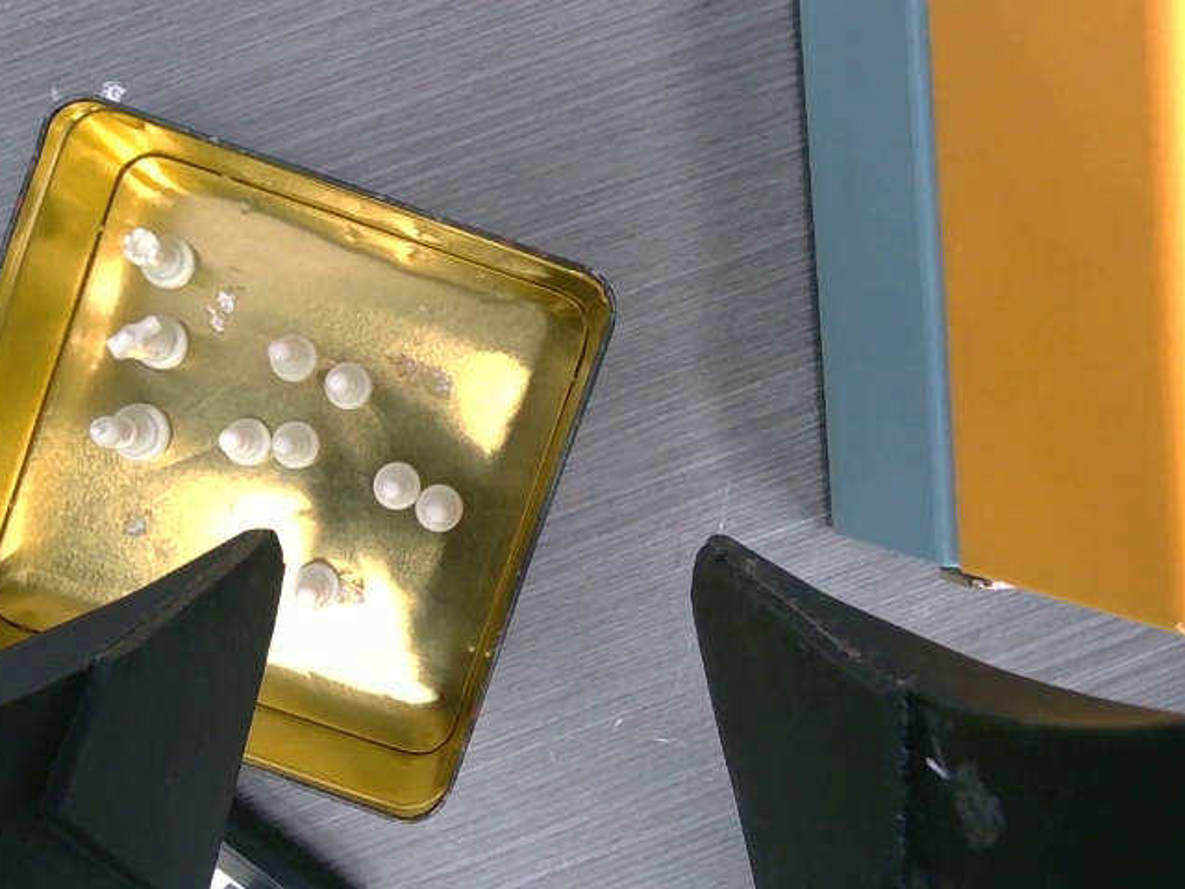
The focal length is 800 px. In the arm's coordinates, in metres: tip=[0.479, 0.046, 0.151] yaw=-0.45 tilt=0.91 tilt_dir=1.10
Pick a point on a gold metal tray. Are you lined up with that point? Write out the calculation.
Gold metal tray: at (56, 523)
Spot straight below the gripper: (476, 518)
Error right in the picture: about -0.144 m
Error up in the picture: about -0.002 m
Picture right, in the arm's axes = (cos(yaw), sin(yaw)) = (cos(-0.45), sin(-0.45)) = (0.900, -0.435)
Picture up, in the arm's axes = (-sin(yaw), cos(yaw)) = (0.435, 0.900)
Move = error right * picture right + error up * picture up = -0.144 * (0.900, -0.435) + (-0.002) * (0.435, 0.900) = (-0.130, 0.061) m
New position = tip + move = (0.479, 0.046) + (-0.130, 0.061) = (0.349, 0.107) m
Distance to move = sqrt((-0.130)^2 + 0.061^2) = 0.144 m
Lined up (within 0.02 m)? 0.144 >= 0.02, so no
